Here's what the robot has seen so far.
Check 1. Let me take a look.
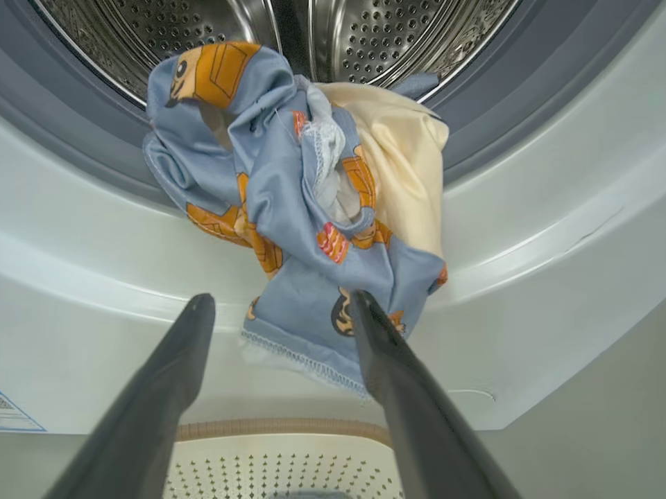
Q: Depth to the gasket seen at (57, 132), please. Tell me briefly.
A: 16.2 cm or so.
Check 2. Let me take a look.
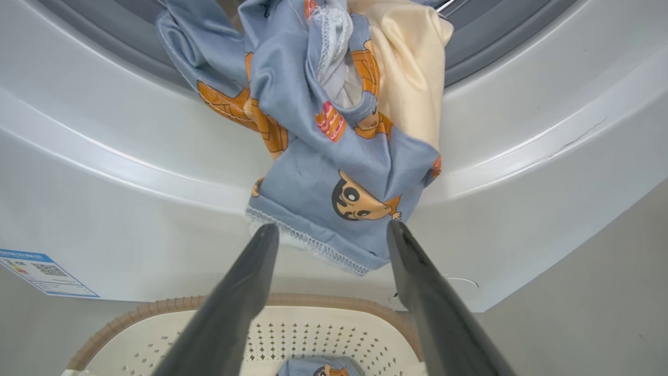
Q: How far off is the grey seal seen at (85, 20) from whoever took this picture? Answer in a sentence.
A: Its depth is about 14.4 cm.
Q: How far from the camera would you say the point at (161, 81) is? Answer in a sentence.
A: I'd say 16.1 cm.
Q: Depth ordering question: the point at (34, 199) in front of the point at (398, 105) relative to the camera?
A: no
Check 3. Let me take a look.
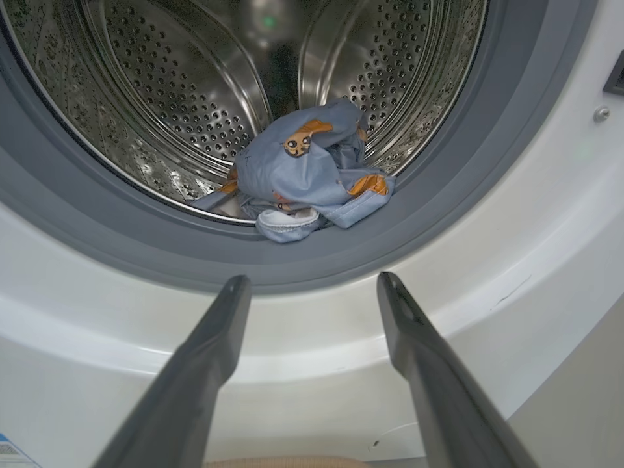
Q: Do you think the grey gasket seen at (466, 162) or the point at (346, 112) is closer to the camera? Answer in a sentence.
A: The grey gasket seen at (466, 162) is nearer the lens.
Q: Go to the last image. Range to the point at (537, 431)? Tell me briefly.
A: Somewhere near 47.0 cm.
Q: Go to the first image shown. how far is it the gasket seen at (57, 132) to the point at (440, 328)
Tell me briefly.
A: About 27.6 cm apart.
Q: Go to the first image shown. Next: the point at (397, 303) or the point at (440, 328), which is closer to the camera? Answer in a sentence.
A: The point at (397, 303) is the nearer one.
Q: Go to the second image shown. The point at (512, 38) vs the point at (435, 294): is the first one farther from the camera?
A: yes
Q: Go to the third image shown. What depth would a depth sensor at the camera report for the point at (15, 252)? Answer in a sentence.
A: That's 20.8 cm.
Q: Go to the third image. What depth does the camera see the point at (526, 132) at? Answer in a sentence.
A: I'd say 17.9 cm.
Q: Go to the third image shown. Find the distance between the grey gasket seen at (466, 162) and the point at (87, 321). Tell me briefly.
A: Close to 28.3 cm.
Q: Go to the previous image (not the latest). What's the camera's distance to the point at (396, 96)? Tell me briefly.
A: Estimated at 13.4 cm.
